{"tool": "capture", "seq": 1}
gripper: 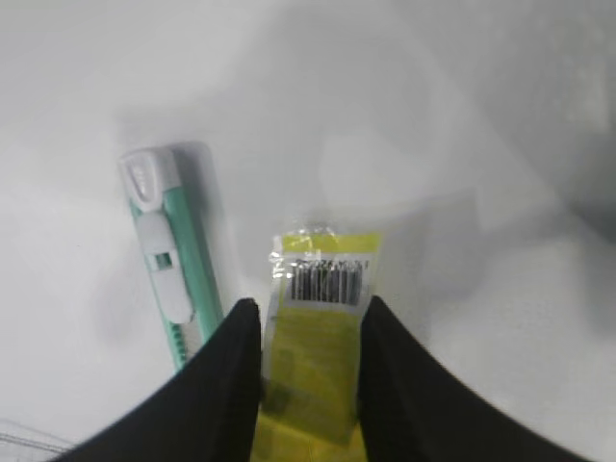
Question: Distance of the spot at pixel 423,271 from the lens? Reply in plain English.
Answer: Depth: 13.9 centimetres.

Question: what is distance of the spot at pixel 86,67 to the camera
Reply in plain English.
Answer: The spot at pixel 86,67 sits about 14.2 centimetres away.

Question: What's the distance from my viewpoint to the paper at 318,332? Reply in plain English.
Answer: Around 10.7 centimetres.

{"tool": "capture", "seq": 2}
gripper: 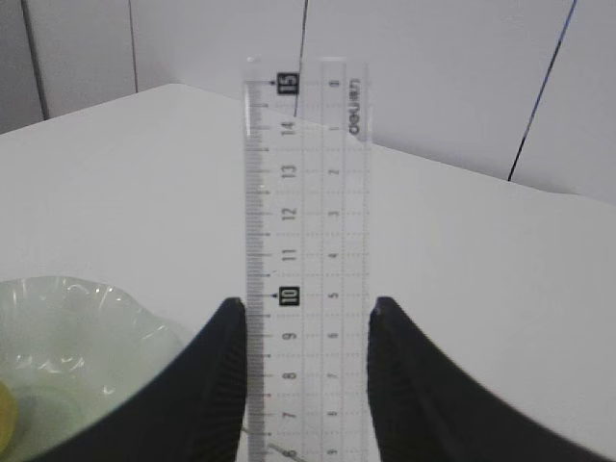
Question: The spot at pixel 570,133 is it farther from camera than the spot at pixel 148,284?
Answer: Yes.

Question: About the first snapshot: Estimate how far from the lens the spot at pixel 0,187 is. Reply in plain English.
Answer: The camera is 15.3 centimetres from the spot at pixel 0,187.

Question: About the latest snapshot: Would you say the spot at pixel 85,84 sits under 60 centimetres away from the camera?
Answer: No.

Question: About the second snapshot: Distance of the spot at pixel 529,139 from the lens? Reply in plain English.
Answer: About 72.4 centimetres.

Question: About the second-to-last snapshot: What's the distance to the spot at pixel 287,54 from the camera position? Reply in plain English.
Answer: Estimated at 13.4 centimetres.

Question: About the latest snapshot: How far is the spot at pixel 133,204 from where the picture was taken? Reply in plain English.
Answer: Its depth is about 58.7 centimetres.

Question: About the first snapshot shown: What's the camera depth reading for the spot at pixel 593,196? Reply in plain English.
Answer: I'd say 12.9 centimetres.

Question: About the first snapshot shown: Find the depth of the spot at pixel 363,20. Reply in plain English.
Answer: Close to 12.9 centimetres.

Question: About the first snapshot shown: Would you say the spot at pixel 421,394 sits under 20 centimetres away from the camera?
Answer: Yes.

